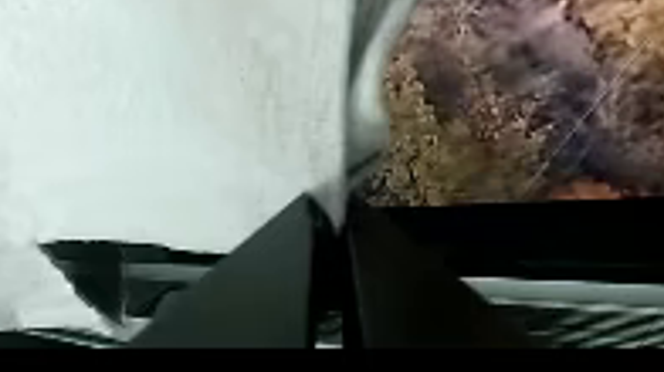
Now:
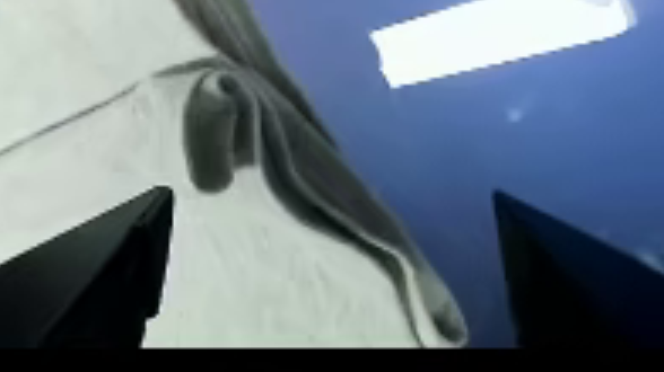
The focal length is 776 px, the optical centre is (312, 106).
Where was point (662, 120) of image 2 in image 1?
out of view
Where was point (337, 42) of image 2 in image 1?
out of view
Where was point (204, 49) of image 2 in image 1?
out of view
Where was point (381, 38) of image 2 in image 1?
out of view
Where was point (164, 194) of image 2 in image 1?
on the gripper
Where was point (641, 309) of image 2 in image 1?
on the gripper
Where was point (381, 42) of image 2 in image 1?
out of view
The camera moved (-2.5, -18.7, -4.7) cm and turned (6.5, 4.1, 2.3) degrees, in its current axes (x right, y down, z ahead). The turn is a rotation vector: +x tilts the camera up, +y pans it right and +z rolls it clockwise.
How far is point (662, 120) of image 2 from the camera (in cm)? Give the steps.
In image 1: out of view, so can't triangulate
Depth ≈ 19.1 cm
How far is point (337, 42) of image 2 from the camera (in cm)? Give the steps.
In image 1: out of view, so can't triangulate
Depth ≈ 23.0 cm
